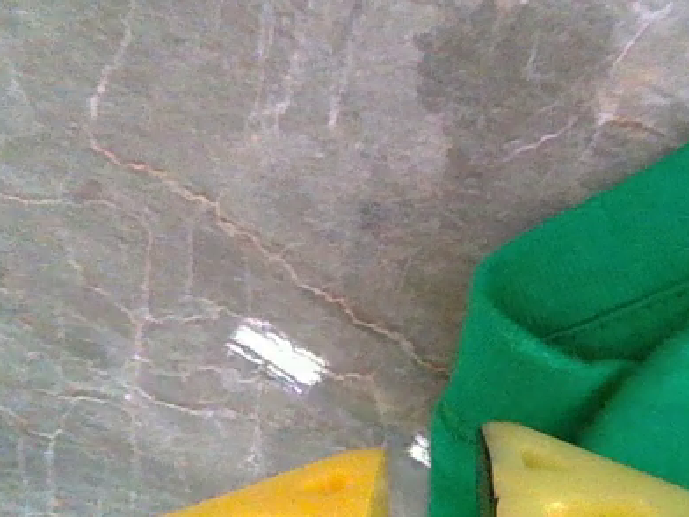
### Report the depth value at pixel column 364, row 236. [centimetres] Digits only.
10.9

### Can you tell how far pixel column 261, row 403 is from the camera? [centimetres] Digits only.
12.1

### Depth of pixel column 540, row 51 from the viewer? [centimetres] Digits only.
9.6

